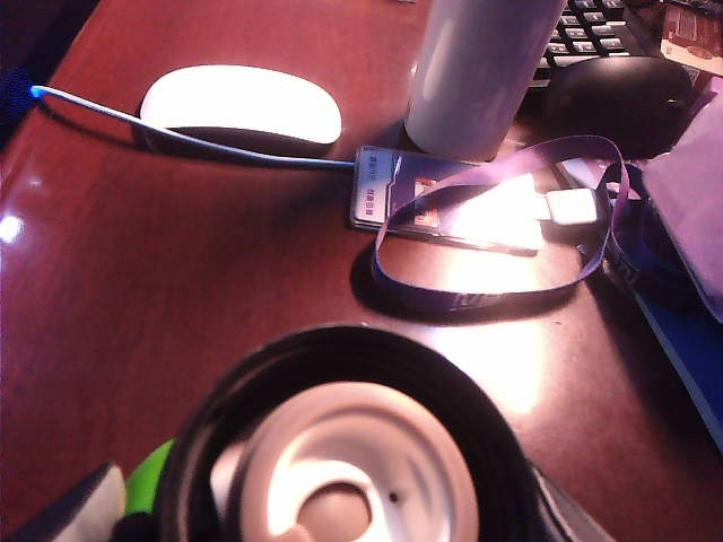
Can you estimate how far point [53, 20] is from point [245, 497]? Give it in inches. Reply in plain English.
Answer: The estimated distance from point [53, 20] to point [245, 497] is 34.6 inches.
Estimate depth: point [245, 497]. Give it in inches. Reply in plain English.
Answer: Point [245, 497] appears at a camera distance of 3.2 inches.
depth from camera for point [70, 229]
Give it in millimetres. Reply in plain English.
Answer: The camera is separated from point [70, 229] by 242 millimetres.
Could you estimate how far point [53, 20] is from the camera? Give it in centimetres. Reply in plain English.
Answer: Looking through the camera, point [53, 20] is about 73.8 centimetres away.
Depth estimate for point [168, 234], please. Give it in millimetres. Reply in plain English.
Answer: Point [168, 234] has a depth from the camera of 249 millimetres.
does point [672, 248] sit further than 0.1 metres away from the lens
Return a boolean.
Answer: True
